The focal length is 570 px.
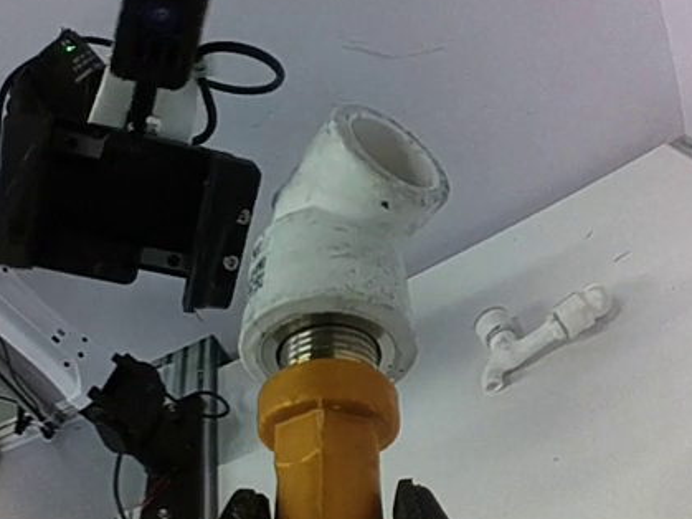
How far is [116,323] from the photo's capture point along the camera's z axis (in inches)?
29.46

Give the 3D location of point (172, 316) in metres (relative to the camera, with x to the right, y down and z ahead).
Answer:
(-0.238, 0.080, 0.757)

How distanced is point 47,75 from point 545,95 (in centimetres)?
58.2

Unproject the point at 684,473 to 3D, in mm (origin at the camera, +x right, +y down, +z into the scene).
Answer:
(268, 172, 377)

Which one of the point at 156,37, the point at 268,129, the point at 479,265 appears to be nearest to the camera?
the point at 156,37

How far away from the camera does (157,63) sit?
0.226 meters

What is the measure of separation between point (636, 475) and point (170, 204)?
0.401 metres

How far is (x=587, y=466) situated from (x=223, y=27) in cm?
56.0

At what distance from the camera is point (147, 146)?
0.234m

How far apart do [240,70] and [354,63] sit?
0.422 feet

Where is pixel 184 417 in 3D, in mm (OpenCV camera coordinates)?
(-199, 197, 671)

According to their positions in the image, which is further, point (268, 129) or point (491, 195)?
point (491, 195)

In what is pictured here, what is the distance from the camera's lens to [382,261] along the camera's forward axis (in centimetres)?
12.0

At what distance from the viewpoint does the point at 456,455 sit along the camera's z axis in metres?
0.498

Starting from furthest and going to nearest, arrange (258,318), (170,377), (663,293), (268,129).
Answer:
(170,377) → (268,129) → (663,293) → (258,318)

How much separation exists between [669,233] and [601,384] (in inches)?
8.69

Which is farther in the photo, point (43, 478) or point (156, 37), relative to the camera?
point (43, 478)

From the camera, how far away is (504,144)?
693 millimetres

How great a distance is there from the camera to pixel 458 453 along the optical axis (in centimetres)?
50.0

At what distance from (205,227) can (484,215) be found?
0.562 metres

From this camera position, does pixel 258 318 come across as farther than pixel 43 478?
No

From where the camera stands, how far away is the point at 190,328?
769 millimetres

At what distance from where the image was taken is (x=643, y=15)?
635 millimetres
